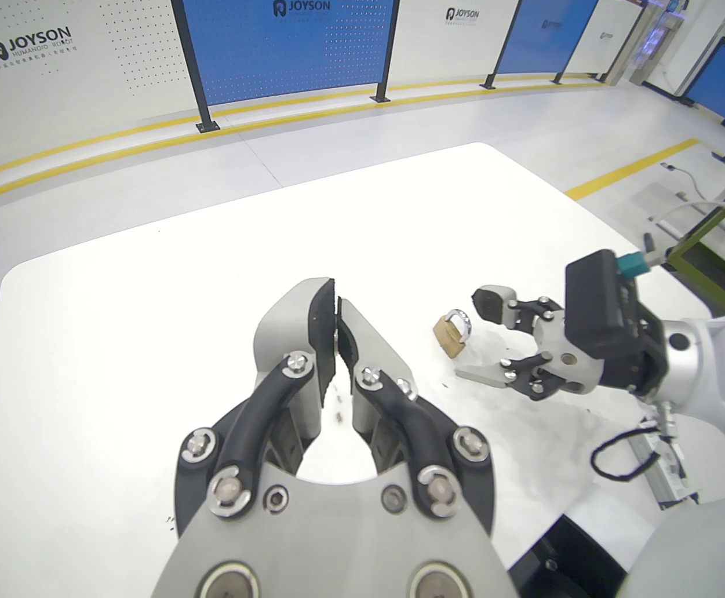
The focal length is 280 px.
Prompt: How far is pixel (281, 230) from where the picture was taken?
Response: 44.6 centimetres, roughly.

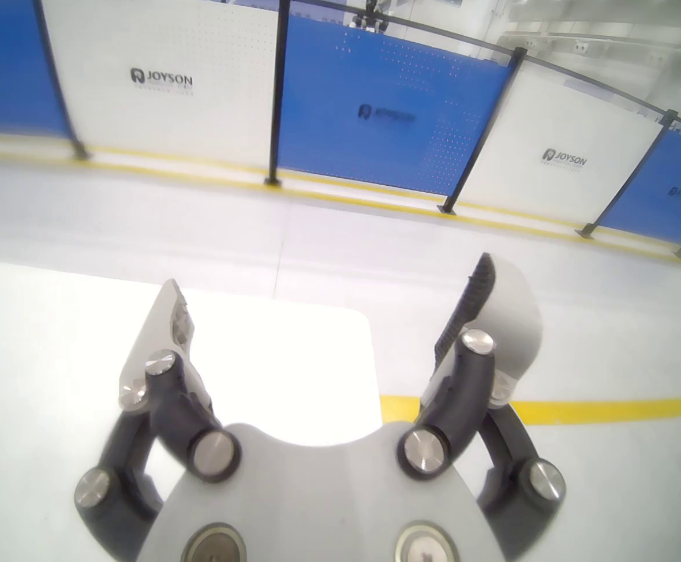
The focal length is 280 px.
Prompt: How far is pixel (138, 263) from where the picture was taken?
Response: 129.8 centimetres, roughly.

